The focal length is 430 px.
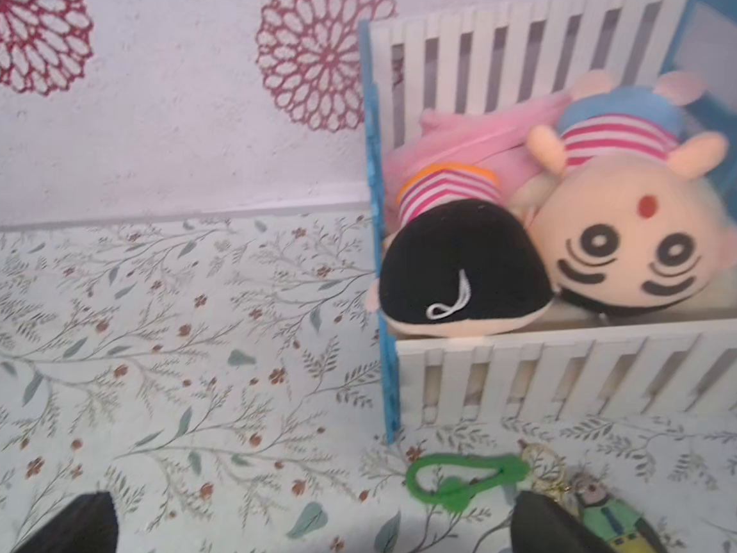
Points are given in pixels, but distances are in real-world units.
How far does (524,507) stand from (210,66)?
54.0 centimetres

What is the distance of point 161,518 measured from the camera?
33.4 centimetres

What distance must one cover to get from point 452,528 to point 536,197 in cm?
24.5

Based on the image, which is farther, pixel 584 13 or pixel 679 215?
pixel 584 13

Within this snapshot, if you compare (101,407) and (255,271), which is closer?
(101,407)

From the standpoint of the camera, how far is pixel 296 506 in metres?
0.337

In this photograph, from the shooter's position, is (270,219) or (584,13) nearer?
(584,13)

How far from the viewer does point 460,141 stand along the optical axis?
1.491ft

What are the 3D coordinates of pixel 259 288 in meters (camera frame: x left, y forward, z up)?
(0.130, 0.494, -0.013)

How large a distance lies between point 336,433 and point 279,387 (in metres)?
0.071

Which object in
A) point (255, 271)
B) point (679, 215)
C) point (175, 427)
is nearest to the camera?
point (679, 215)

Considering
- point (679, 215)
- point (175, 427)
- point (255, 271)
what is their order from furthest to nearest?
point (255, 271) > point (175, 427) > point (679, 215)

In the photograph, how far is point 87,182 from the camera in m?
0.595

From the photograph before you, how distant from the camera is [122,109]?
0.527m

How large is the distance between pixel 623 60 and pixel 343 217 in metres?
0.329

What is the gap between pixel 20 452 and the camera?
0.374 meters

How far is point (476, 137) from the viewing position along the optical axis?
0.446m

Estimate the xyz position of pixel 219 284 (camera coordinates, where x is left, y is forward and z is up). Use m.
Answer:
(0.183, 0.502, -0.009)

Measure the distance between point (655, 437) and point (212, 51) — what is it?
0.558m

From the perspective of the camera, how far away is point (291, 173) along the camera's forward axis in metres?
0.608

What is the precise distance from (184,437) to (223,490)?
65 mm

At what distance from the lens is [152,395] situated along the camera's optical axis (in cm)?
40.9

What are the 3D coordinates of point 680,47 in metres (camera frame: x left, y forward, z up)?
(-0.301, 0.466, 0.210)
